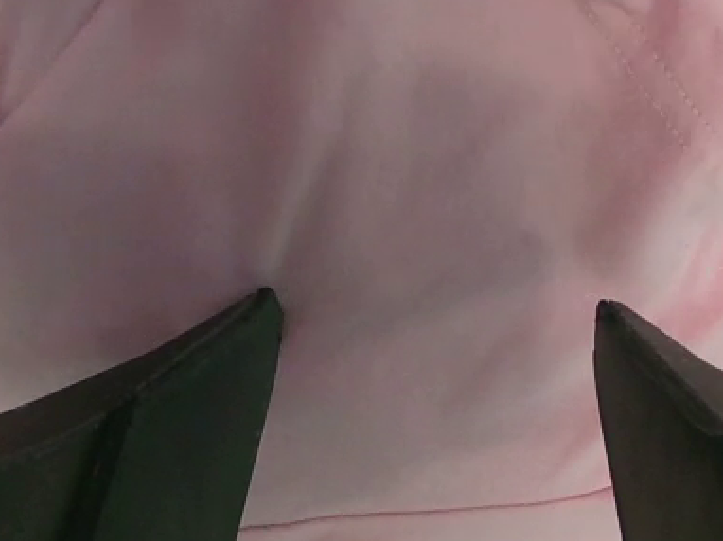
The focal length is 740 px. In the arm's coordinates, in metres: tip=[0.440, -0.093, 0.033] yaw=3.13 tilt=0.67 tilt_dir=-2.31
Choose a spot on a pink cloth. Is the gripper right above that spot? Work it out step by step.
Pink cloth: at (449, 55)
Where the gripper would land: (396, 276)
Gap right in the picture: about 0.011 m
Gap up in the picture: about 0.048 m
Picture right, in the arm's axes = (cos(yaw), sin(yaw)) = (cos(3.13), sin(3.13)) = (-1.000, 0.012)
Picture up, in the arm's axes = (-sin(yaw), cos(yaw)) = (-0.012, -1.000)
Move = gap right * picture right + gap up * picture up = 0.011 * (-1.000, 0.012) + 0.048 * (-0.012, -1.000) = (-0.012, -0.048) m
Goal = tip + move = (0.440, -0.093) + (-0.012, -0.048) = (0.428, -0.141) m
Length of the move = sqrt((-0.012)^2 + (-0.048)^2) = 0.049 m
Lined up (within 0.02 m)? 0.049 >= 0.02, so no
